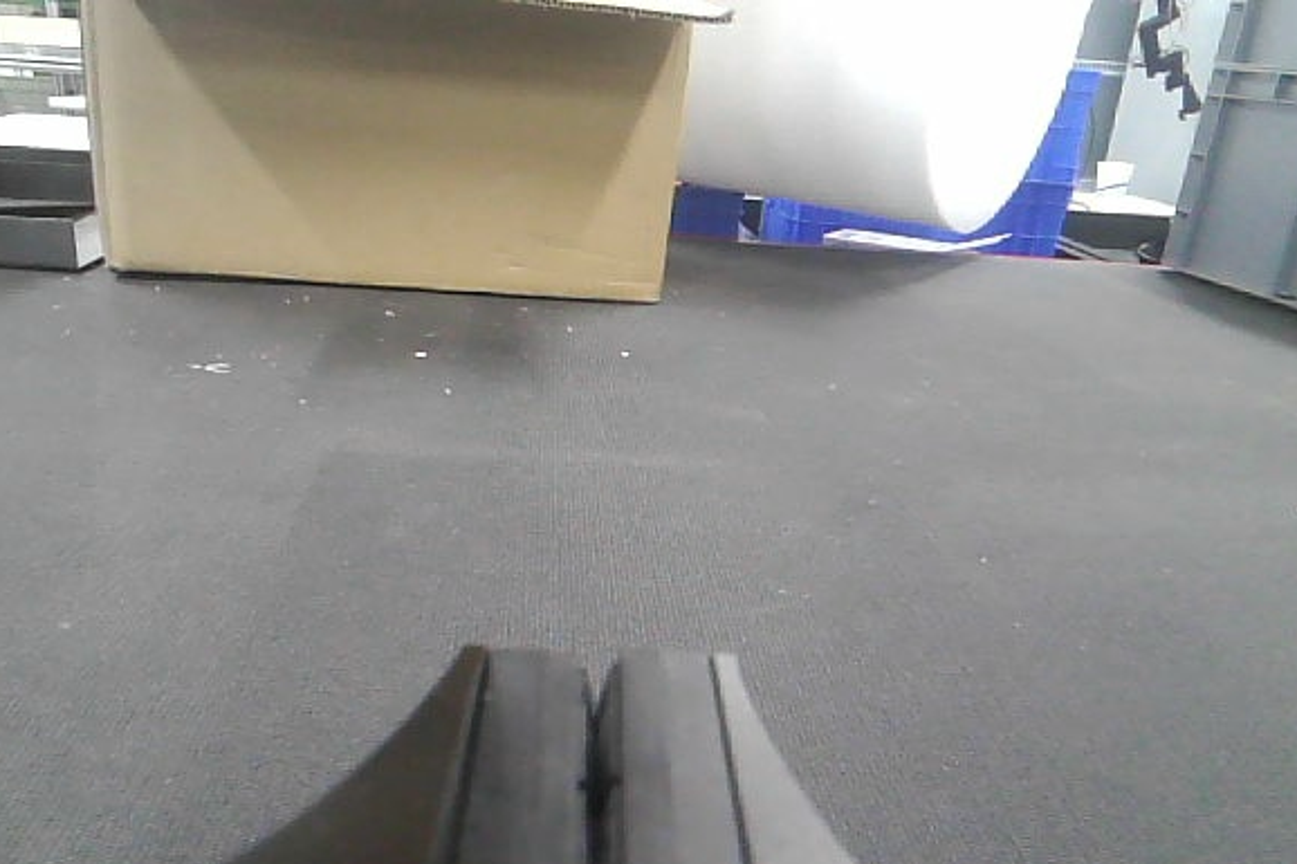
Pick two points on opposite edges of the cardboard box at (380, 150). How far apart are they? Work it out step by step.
Real span ≈ 44.1 cm
Opposite edges: (95, 150), (676, 150)
Span in the image = 676 − 95 = 581 px
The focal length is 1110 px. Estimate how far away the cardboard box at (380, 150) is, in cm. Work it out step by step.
Distance from the camera = focal length × real span / span in the image = 1110 × 44.1 / 581 = 84.3 cm
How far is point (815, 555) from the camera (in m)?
0.50
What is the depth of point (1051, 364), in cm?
84.1
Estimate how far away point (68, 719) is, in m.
0.35
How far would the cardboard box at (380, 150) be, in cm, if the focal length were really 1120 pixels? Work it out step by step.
Distance from the camera = focal length × real span / span in the image = 1120 × 44.1 / 581 = 85.0 cm
